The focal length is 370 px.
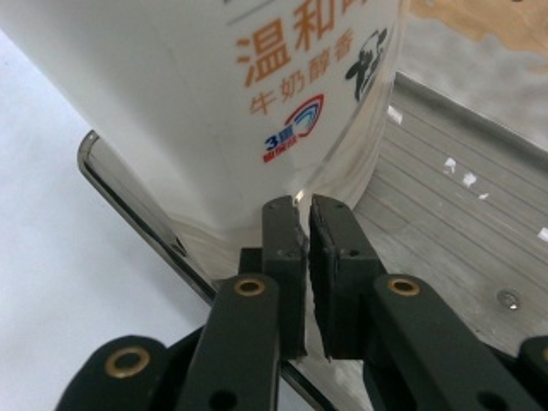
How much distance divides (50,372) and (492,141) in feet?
0.749

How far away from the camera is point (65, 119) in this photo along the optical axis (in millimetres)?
223

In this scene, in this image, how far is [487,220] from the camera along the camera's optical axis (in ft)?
0.538

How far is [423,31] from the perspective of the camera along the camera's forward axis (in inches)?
6.97

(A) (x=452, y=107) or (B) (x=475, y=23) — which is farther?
(A) (x=452, y=107)

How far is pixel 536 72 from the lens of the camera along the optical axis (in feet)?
0.498

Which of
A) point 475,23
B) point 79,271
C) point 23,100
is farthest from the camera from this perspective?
point 23,100

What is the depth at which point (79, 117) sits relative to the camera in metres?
0.222

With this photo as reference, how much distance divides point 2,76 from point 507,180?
30.9 centimetres

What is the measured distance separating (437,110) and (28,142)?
23.2 centimetres

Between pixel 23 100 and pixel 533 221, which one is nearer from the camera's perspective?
pixel 533 221

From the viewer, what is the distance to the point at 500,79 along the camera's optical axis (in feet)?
0.544

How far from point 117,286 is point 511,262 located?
173 millimetres

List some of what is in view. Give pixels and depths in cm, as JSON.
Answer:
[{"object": "tray", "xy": [475, 225], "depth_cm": 16.4}]

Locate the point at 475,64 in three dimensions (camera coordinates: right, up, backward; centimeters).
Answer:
(9.2, 6.4, -17.0)

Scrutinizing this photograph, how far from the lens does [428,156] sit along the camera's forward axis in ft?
0.593

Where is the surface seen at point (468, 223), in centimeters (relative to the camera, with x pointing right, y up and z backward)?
(8.6, -0.8, -16.4)

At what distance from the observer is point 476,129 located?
183 mm
